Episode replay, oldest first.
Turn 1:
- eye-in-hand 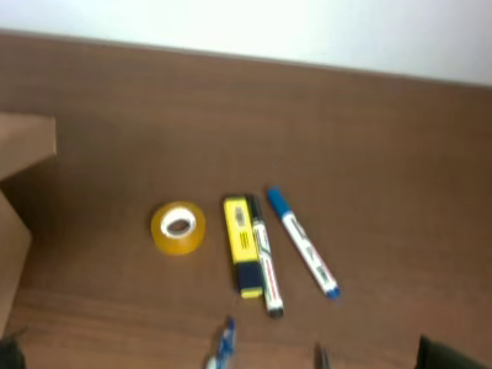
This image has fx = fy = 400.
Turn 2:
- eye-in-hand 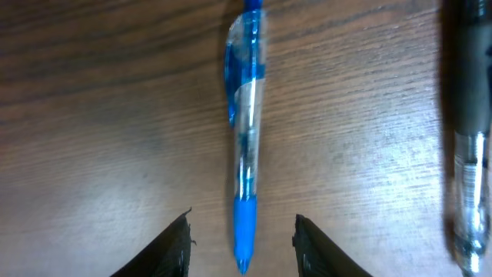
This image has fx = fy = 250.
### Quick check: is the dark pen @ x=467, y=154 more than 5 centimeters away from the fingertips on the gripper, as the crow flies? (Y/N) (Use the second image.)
Y

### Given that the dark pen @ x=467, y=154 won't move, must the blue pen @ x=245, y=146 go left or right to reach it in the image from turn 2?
right

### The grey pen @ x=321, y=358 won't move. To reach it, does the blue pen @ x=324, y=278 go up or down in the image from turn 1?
down

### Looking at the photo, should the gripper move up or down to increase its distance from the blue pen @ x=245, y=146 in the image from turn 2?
down

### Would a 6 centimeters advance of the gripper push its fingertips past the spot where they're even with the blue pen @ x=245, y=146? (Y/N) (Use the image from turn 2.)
Y

